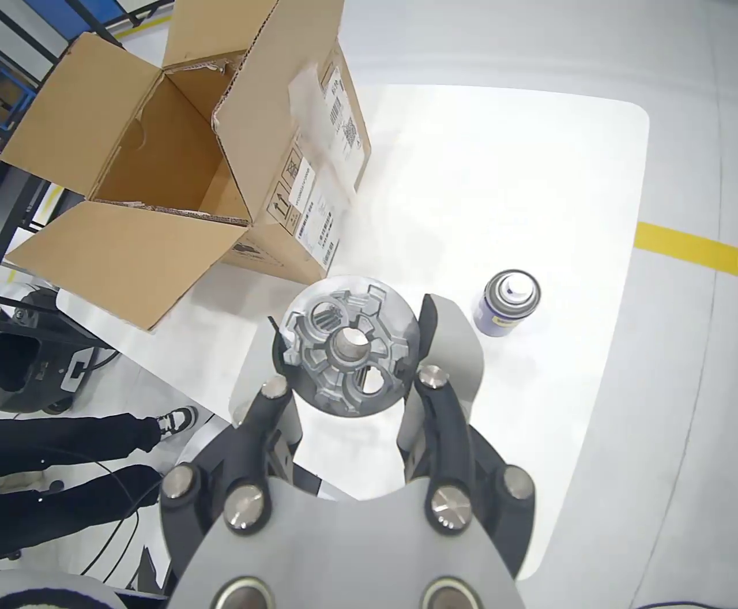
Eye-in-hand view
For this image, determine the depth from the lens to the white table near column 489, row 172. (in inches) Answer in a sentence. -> The white table near column 489, row 172 has a depth from the camera of 14.5 inches.
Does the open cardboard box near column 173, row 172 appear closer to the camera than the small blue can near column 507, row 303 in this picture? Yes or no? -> No.
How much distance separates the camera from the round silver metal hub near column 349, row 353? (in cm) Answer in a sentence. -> Relative to the camera, the round silver metal hub near column 349, row 353 sits at a depth of 10.6 centimetres.
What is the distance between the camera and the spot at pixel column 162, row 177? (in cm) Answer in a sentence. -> The spot at pixel column 162, row 177 is at a depth of 43.7 centimetres.
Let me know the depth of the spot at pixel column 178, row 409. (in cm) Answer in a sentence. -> The spot at pixel column 178, row 409 appears at a camera distance of 116.6 centimetres.
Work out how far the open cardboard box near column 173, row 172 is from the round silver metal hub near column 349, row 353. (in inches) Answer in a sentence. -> From the open cardboard box near column 173, row 172 to the round silver metal hub near column 349, row 353 it is 20.6 inches.
